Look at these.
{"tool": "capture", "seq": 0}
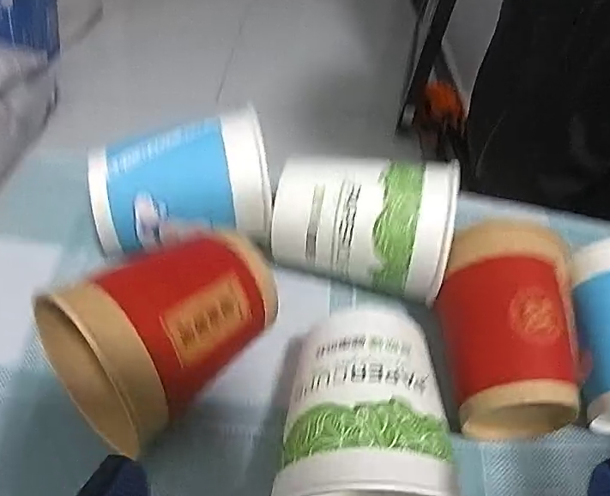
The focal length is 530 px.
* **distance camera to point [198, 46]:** 1.326 m.
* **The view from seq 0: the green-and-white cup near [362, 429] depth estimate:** 0.129 m.
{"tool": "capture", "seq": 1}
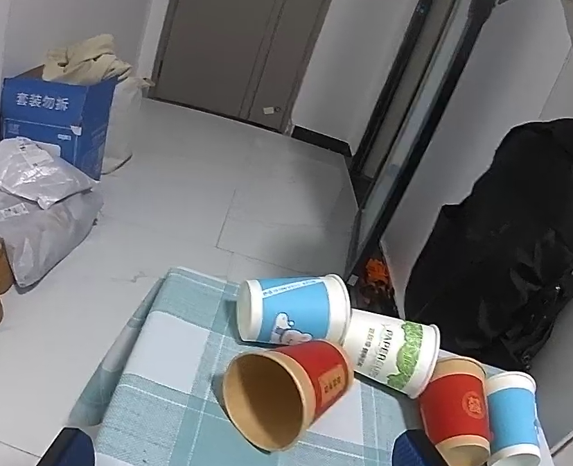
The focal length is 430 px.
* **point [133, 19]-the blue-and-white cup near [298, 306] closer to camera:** The blue-and-white cup near [298, 306].
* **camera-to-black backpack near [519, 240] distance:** 0.551 m.
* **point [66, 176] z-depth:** 1.073 m.
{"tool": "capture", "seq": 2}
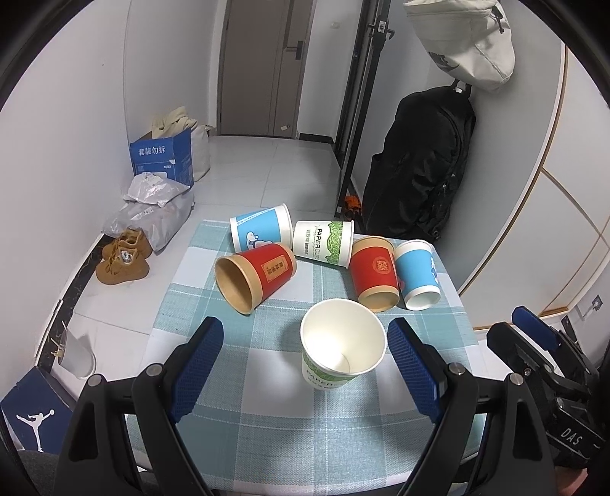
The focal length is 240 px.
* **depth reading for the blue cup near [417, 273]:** 0.297 m.
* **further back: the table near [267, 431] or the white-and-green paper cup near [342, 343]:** The white-and-green paper cup.
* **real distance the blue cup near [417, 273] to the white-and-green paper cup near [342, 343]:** 0.145 m.
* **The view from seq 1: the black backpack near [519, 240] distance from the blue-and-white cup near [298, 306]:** 0.383 m.
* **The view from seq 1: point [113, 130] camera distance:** 1.412 m.
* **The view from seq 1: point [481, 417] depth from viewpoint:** 0.311 m.
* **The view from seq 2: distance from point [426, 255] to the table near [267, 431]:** 0.305 m.
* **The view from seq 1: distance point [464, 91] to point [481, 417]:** 1.140 m.
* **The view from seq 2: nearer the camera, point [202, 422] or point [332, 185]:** Point [202, 422].
